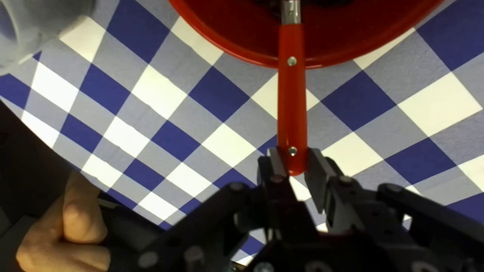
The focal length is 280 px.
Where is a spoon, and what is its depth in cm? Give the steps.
Location: (292, 90)
Opposite edges: (277, 88), (305, 87)
Apparent span = sqrt((305 - 277)^2 + (88 - 87)^2) = 28 px
Physical span ≈ 1.6 cm
Distance = focal length * physical span / apparent span = 280 * 1.6 / 28 = 16.0 cm
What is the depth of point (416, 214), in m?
0.108
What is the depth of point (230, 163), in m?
0.302
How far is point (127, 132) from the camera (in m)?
0.305
